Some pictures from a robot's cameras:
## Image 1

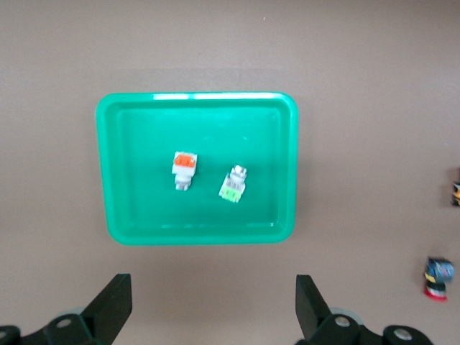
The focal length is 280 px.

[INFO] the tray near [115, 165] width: 33.2 cm.
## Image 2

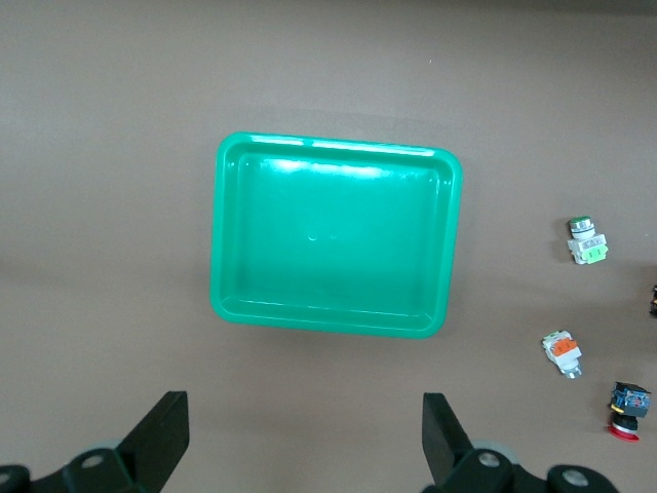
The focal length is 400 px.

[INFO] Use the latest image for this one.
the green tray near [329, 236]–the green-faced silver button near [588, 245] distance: 35.8 cm.
